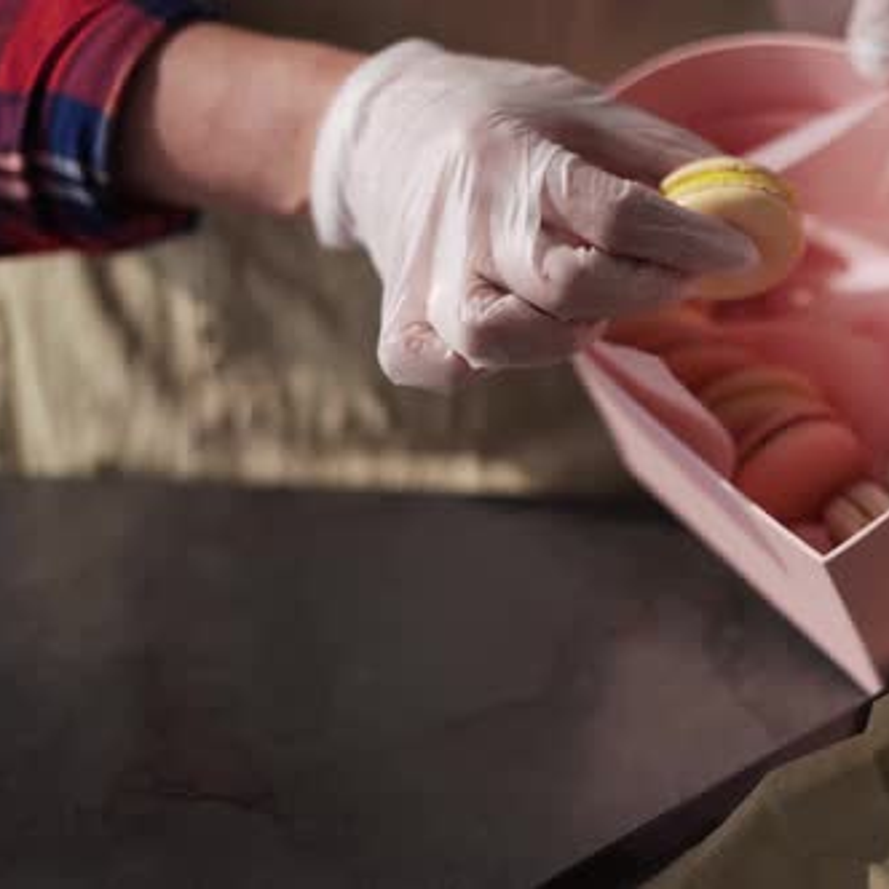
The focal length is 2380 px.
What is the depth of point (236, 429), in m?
0.969
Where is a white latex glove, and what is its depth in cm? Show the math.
Location: (504, 207)
Edges: (317, 164), (751, 261)
Size in pixels = sqrt((751 - 317)^2 + (261 - 164)^2) = 445 px
Actual size: about 13.6 cm
Distance = focal length * actual size / size in pixels = 2380 * 13.6 / 445 = 72.7 cm
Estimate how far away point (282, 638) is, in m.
0.805
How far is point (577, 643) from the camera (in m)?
0.810
